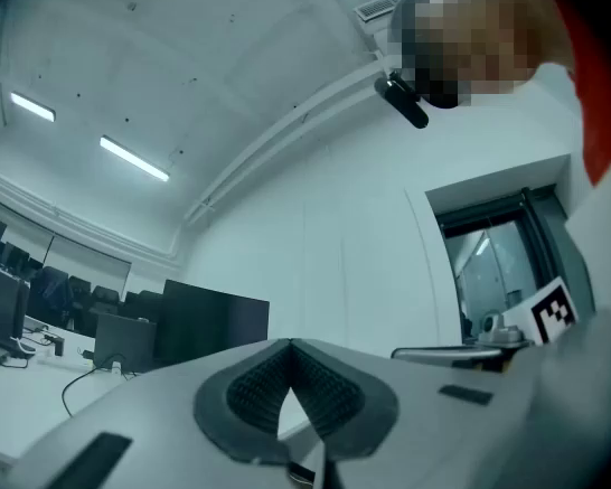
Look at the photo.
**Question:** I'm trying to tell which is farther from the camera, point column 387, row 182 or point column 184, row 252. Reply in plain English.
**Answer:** Depth comparison of point column 387, row 182 and point column 184, row 252: the farther is point column 184, row 252.

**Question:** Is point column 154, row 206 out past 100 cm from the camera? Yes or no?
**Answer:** yes

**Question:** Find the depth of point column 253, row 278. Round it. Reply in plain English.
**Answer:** From the look of it, point column 253, row 278 is 155 cm from the camera.

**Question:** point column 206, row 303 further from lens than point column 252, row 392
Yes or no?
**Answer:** yes

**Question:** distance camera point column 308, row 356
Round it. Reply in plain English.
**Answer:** The distance from the camera to point column 308, row 356 comes out to 9 cm.

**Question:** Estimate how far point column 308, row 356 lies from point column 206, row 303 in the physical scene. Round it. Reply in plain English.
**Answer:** The real-world distance between point column 206, row 303 and point column 308, row 356 is approximately 83 cm.

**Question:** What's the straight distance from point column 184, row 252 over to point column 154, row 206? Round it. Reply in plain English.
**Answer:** The 3D distance between point column 184, row 252 and point column 154, row 206 comes to 122 cm.

